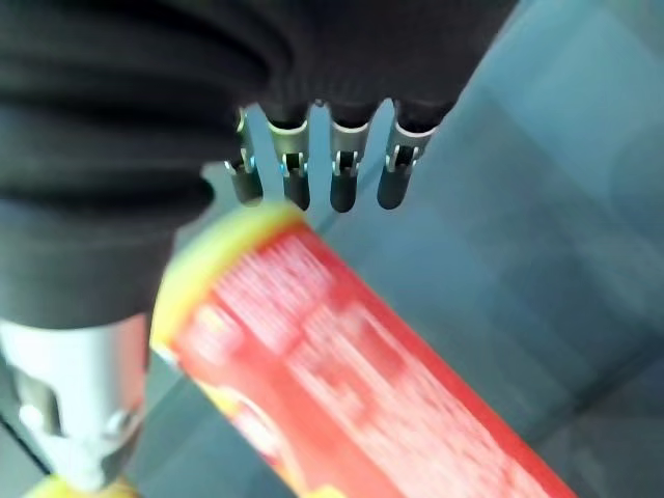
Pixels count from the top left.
Q1. what is distance between the point at (370,457) and the point at (256,438)
Options: 5.8 cm | 9.9 cm | 3.4 cm | 2.0 cm
A1. 3.4 cm

Q2. Need depth of the point at (289,378) from the camera.
Options: 9.5 cm | 13.4 cm | 4.8 cm | 6.8 cm
A2. 9.5 cm

Q3. How much is the distance from the point at (252,339) to the point at (289,378)?
A3. 1.6 cm

Q4. Need depth of the point at (146,116) from the camera.
Options: 7.3 cm | 11.5 cm | 4.7 cm
A4. 4.7 cm

Q5. From the camera, how far is the point at (243,243)?
Options: 16.5 cm | 10.0 cm
A5. 10.0 cm

Q6. What's the camera depth reading for the point at (256,438)?
Options: 6.5 cm | 14.9 cm | 9.9 cm | 4.3 cm
A6. 9.9 cm

